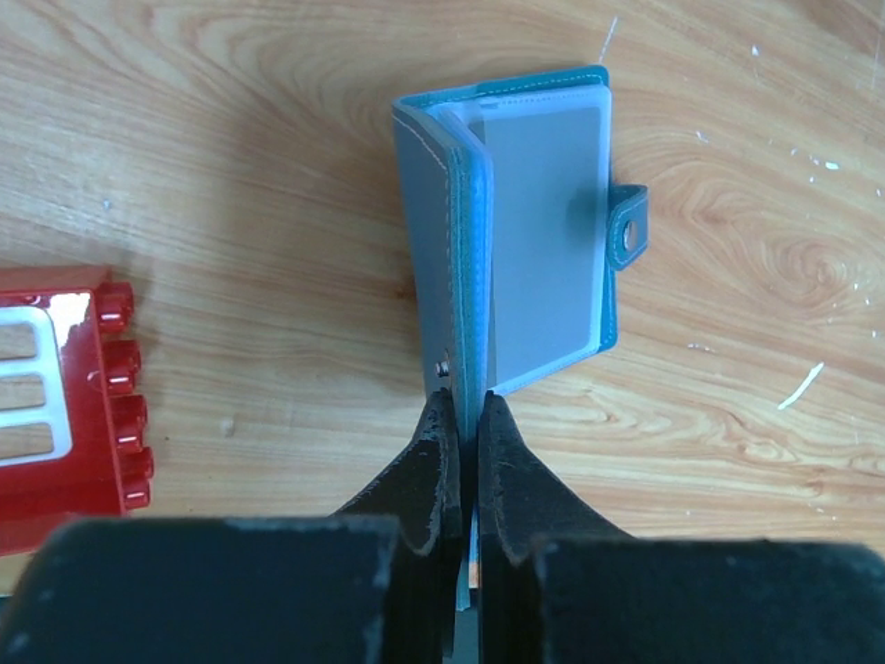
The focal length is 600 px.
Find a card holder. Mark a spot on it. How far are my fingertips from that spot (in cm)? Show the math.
Where the fingertips would meet: at (471, 408), depth ≈ 14.9 cm
Card holder: at (528, 231), depth ≈ 19.0 cm
Forward = object depth − fingertip depth = 19.0 − 14.9 = 4.1 cm
Right of the fingertips ≈ 1.8 cm
Down from the fingertips ≈ -5.1 cm
Distance = √(forward² + right² + down²) = √(4.1² + 1.8² + (-5.1)²) = 6.8 cm
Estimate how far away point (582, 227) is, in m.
0.202
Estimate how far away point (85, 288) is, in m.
0.147
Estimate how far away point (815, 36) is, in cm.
24.2
